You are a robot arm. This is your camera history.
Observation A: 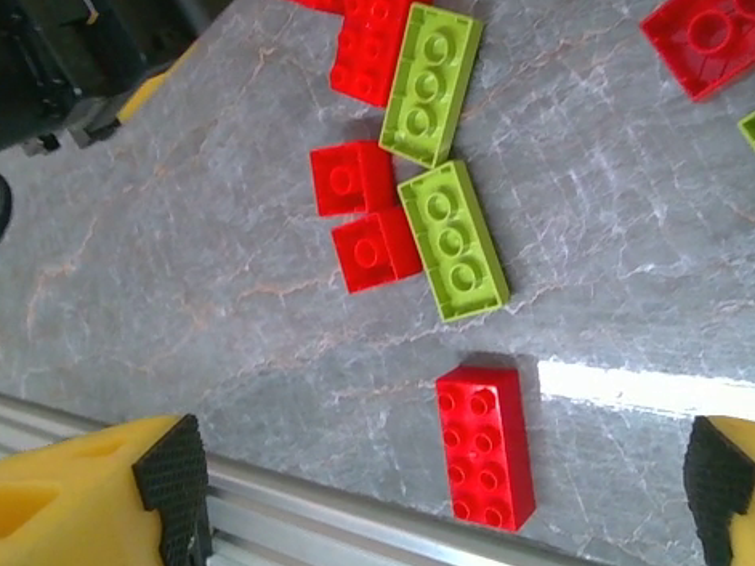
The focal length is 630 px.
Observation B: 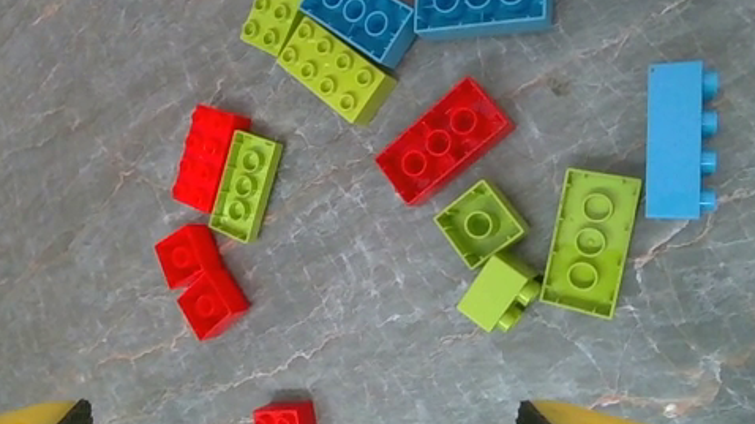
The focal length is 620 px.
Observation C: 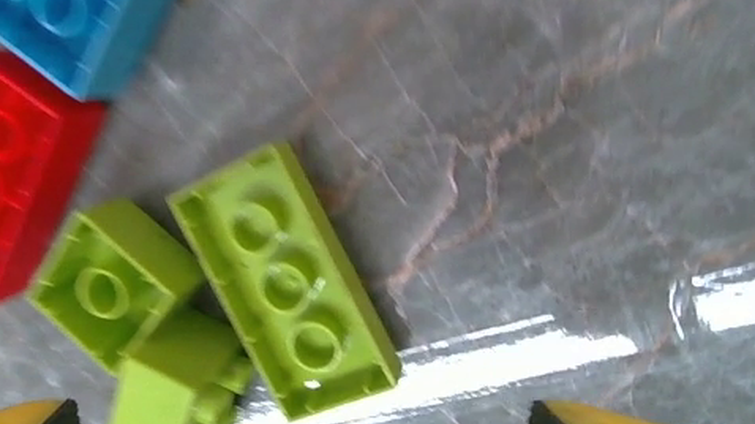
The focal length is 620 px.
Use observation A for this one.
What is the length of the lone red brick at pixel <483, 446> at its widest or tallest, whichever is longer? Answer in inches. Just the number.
2.6

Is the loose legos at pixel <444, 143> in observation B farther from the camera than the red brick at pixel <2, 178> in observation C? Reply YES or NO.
YES

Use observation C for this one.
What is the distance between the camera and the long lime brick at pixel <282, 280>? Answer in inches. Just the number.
5.9

